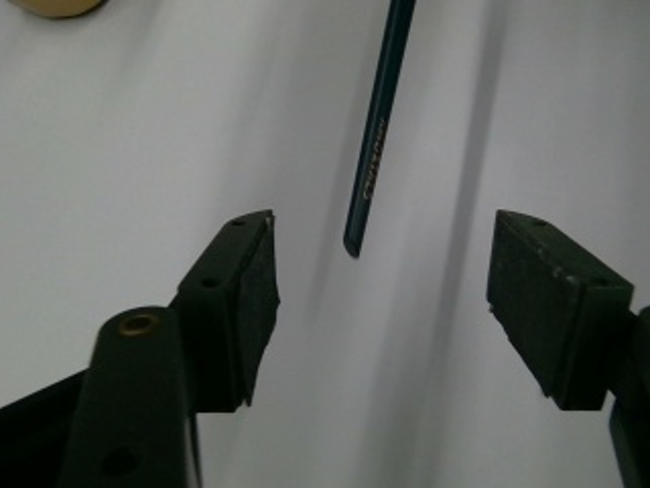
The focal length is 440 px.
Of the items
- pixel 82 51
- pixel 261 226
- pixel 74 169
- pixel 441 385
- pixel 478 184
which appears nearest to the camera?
pixel 261 226

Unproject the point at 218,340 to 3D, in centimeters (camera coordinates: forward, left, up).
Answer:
(7.8, 1.8, -1.7)

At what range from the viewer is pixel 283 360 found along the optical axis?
17.4cm

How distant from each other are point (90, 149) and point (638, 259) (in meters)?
0.248

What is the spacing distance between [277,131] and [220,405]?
14.9 cm

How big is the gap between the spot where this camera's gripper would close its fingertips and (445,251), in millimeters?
70

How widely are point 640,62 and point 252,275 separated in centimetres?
19.6

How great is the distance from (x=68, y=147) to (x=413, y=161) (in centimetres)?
17.1

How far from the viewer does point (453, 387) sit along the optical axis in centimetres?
15.8

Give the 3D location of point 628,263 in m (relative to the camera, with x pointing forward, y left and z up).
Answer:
(0.158, -0.114, -0.007)

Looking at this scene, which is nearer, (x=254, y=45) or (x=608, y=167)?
(x=608, y=167)

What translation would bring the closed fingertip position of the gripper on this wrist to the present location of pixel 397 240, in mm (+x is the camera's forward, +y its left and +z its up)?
(69, -12, 3)

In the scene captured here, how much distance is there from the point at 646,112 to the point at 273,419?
0.195 metres

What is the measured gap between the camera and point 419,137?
0.191 meters

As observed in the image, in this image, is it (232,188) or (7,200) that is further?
(7,200)

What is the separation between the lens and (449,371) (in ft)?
0.525

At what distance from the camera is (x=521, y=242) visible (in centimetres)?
9.1

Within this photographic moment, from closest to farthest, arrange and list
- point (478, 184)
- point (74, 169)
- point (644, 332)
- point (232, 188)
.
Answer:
point (644, 332), point (478, 184), point (232, 188), point (74, 169)

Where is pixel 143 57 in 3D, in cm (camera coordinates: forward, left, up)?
(23.6, 9.4, 9.7)

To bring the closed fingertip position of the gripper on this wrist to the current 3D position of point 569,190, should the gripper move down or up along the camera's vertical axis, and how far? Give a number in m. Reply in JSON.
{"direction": "up", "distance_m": 0.024}

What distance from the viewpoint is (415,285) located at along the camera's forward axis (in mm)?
172

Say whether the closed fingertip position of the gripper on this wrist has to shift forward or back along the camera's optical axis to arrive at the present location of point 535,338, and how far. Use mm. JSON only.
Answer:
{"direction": "back", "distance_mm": 25}

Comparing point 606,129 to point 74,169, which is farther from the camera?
point 74,169

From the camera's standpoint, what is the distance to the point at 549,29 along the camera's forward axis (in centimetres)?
19.4

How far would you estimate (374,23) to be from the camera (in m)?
0.214

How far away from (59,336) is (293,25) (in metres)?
0.181

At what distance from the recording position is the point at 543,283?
3.25 inches
